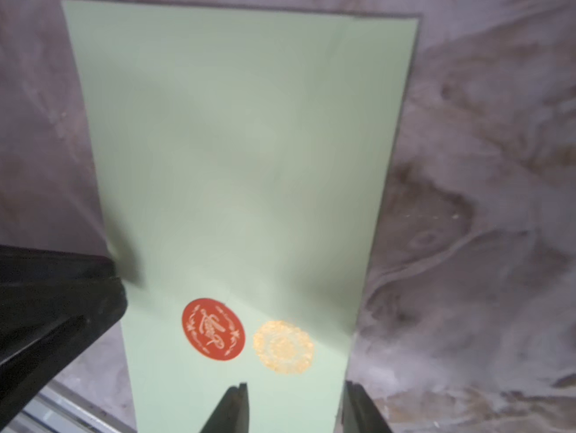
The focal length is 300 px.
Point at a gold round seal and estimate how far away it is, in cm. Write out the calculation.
Location: (282, 344)
Edge pixels: (255, 331), (311, 363)
Span in the image = sqrt((311 - 255)**2 + (363 - 331)**2) = 64 px
True span ~ 2.6 cm
Distance from the camera = focal length * true span / span in the image = 300 * 2.6 / 64 = 12.2 cm
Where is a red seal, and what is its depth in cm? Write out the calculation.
Location: (212, 325)
Edge pixels: (187, 305), (239, 353)
Span in the image = sqrt((239 - 187)**2 + (353 - 305)**2) = 71 px
True span ~ 3.1 cm
Distance from the camera = focal length * true span / span in the image = 300 * 3.1 / 71 = 13.1 cm
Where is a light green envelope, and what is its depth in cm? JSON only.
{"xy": [244, 106], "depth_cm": 9.4}
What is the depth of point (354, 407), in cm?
8.2
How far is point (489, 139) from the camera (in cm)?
8.0
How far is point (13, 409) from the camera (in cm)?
9.6
